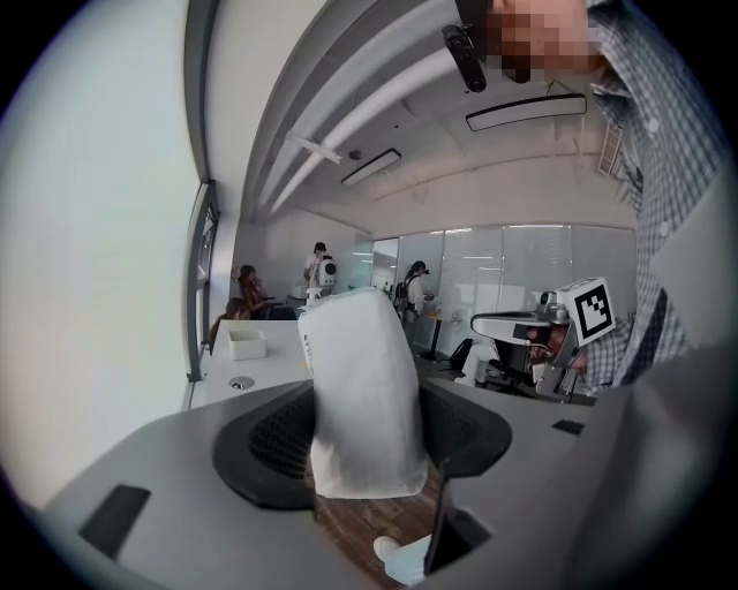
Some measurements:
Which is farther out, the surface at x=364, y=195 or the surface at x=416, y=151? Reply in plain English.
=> I think the surface at x=364, y=195.
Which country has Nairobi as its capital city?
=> Kenya
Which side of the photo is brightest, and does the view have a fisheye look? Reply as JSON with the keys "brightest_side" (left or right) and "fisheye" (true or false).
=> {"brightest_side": "left", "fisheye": true}
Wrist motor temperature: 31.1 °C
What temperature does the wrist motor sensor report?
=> 31.1 °C
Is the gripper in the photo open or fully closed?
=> It is partly open, with its jaws held apart by something between them.
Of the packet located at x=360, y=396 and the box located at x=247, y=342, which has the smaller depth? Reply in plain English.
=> Pretty sure it's the packet.
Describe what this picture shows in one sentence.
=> A fisheye view of a bright indoor room shows a white package between black gripper jaws, with a person in a checked shirt close by on the right and several other people in the background.
